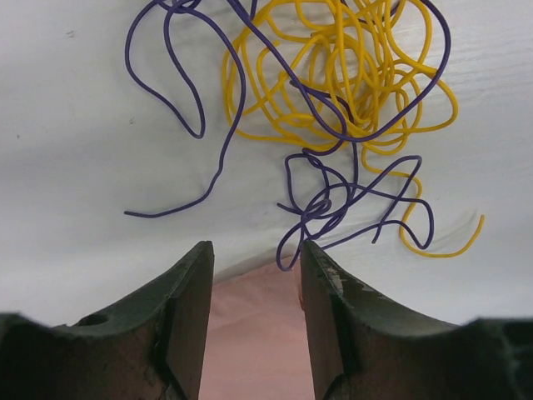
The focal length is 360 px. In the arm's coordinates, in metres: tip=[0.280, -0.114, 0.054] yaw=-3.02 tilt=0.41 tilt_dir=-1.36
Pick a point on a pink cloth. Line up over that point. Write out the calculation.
Pink cloth: pixel (256, 334)
Where the gripper would land: (260, 195)
Error right in the image ≈ -0.003 m
Error up in the image ≈ -0.091 m
Image right, in the arm's axes = (cos(yaw), sin(yaw)) = (cos(-3.02), sin(-3.02)) = (-0.993, -0.121)
Image up, in the arm's axes = (-sin(yaw), cos(yaw)) = (0.121, -0.993)
Move = error right * image right + error up * image up = -0.003 * (-0.993, -0.121) + (-0.091) * (0.121, -0.993) = (-0.008, 0.091) m
Goal = tip + move = (0.280, -0.114) + (-0.008, 0.091) = (0.272, -0.023) m
Distance to move = sqrt((-0.008)^2 + 0.091^2) = 0.091 m
Lined up before moving (within 0.02 m)? 0.091 >= 0.02, so no
